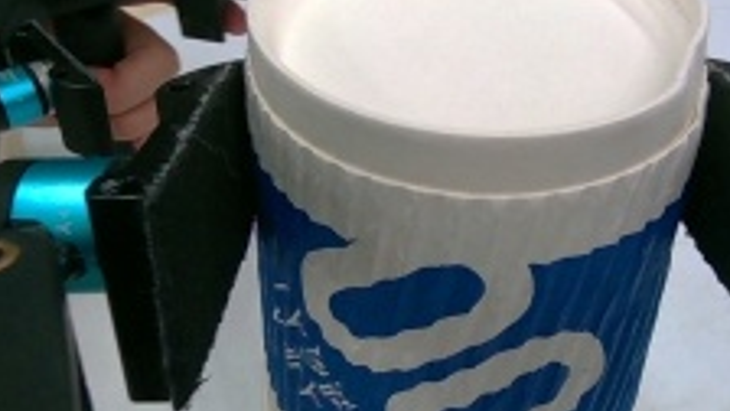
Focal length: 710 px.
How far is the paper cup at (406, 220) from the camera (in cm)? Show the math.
True span ≈ 5.2 cm
Endpoints: (259, 220), (676, 220)
Span in pixels = 676 - 259 = 417 px
Distance = focal length × true span / span in pixels = 710 × 5.2 / 417 = 8.9 cm
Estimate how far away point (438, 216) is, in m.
0.073
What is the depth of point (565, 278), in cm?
8.0
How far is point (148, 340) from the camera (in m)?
0.076
